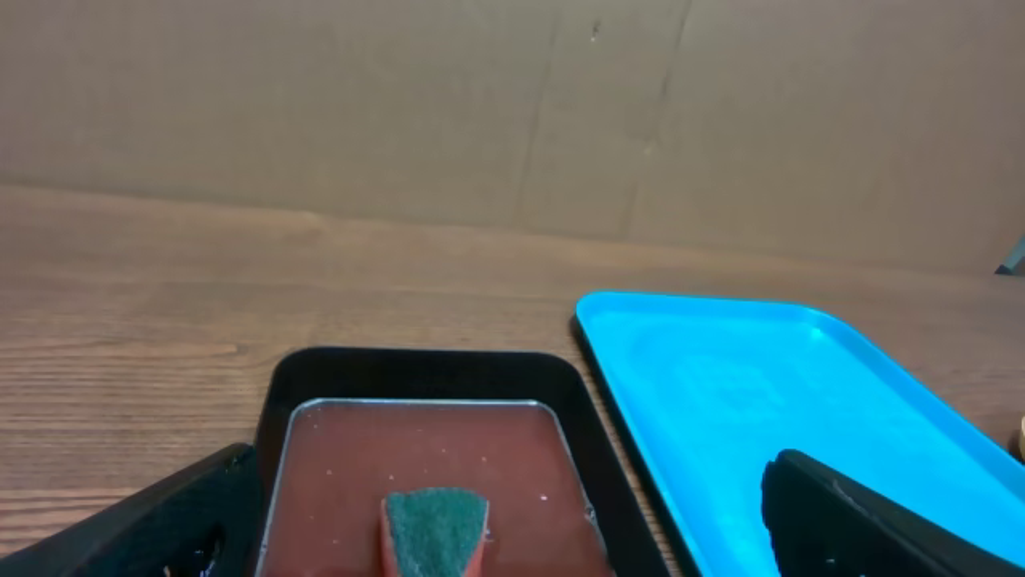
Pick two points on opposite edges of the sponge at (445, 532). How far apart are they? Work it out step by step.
Actual span ≈ 4.8 cm
Edges: (381, 532), (484, 532)
Apparent span = 484 - 381 = 103 px
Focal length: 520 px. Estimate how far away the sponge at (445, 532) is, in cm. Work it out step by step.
Distance = focal length · actual span / apparent span = 520 · 4.8 / 103 = 24.2 cm
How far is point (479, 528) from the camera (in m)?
0.249
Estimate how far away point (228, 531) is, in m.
0.085
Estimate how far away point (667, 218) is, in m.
0.670
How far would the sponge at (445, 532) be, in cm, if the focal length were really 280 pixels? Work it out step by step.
Distance = focal length · actual span / apparent span = 280 · 4.8 / 103 = 13.0 cm
